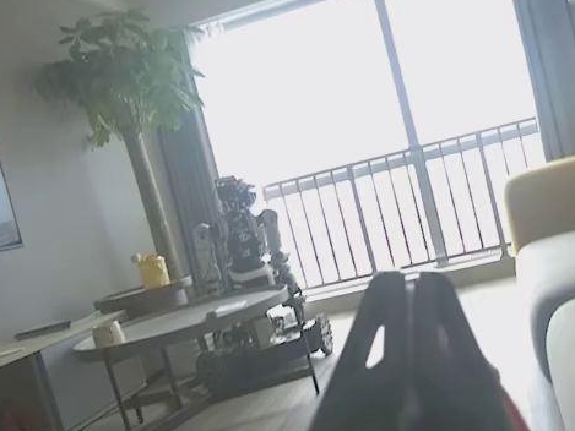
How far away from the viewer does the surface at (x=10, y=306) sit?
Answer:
Depth: 273.8 cm.
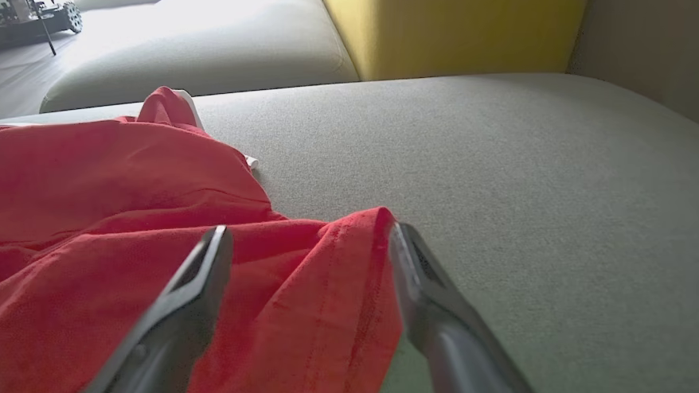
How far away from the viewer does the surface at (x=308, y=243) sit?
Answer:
Depth: 20.9 cm.
